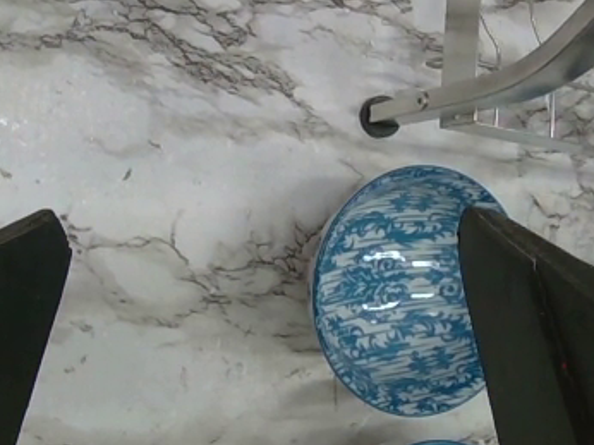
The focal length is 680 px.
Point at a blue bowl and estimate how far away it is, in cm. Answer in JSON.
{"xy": [388, 310], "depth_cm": 36.4}
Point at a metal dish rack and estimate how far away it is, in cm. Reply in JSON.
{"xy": [591, 45], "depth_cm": 23.3}
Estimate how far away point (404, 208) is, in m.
0.362
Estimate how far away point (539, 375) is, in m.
0.100
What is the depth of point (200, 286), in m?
0.339
